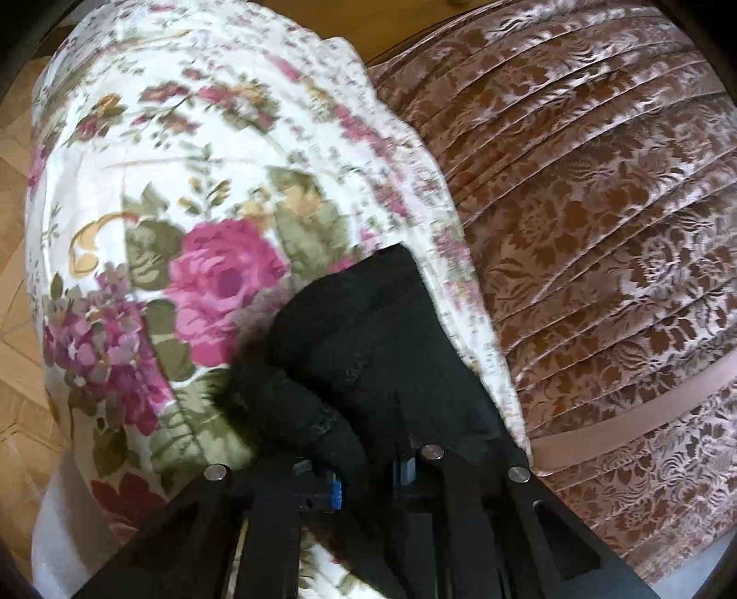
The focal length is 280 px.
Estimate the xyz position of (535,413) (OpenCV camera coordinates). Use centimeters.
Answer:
(41.9, 22.9, 58.3)

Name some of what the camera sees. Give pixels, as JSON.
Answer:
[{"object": "pants", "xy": [369, 337]}]

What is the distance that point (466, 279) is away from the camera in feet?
1.610

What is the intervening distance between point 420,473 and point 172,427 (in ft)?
0.272

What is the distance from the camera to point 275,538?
0.153 feet

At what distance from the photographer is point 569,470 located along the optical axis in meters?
0.561

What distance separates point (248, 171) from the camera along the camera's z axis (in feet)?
0.402

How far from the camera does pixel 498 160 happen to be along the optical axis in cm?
46.7

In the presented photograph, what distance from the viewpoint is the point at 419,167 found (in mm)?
482

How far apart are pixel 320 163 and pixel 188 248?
15.0 cm

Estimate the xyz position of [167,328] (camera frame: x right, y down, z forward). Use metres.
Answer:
(-0.066, 0.003, 0.078)

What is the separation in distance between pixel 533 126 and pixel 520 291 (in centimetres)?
35.6

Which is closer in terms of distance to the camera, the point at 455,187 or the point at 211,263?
the point at 211,263

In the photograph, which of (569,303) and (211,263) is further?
(569,303)

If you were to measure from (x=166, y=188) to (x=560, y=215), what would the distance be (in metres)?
0.603

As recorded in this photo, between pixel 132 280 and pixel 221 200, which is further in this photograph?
pixel 221 200

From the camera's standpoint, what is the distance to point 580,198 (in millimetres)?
399

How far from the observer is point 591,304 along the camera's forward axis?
0.452 m
